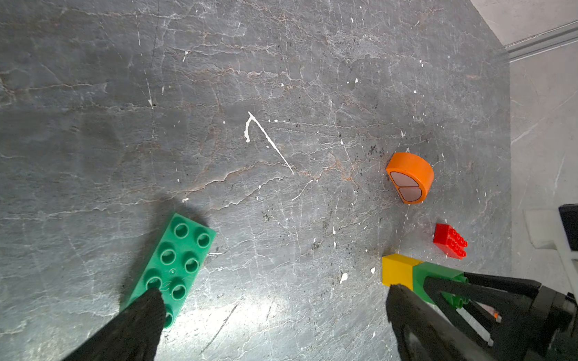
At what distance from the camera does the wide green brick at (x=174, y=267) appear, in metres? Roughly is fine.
About 0.15 metres from the camera.
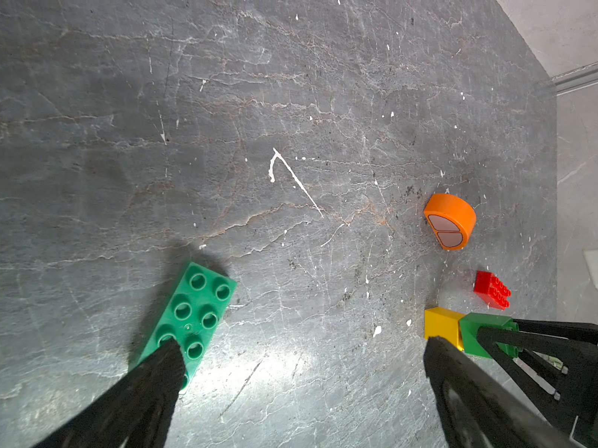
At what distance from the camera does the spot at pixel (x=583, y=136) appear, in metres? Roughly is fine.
About 0.59 metres from the camera.
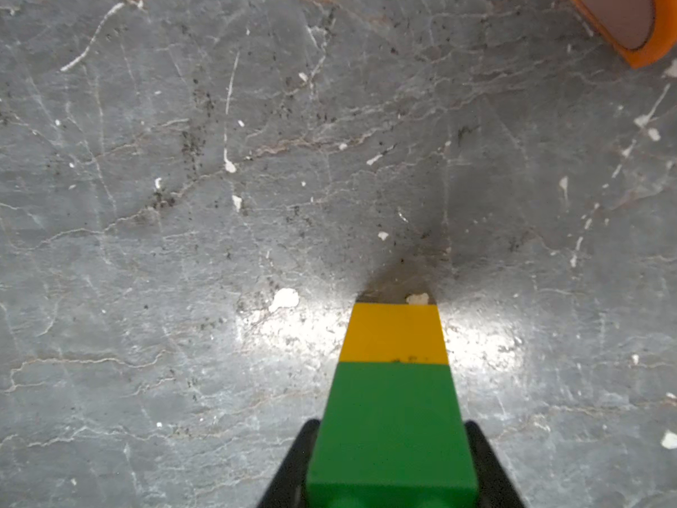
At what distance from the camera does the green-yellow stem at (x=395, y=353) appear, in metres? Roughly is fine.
About 0.11 metres from the camera.
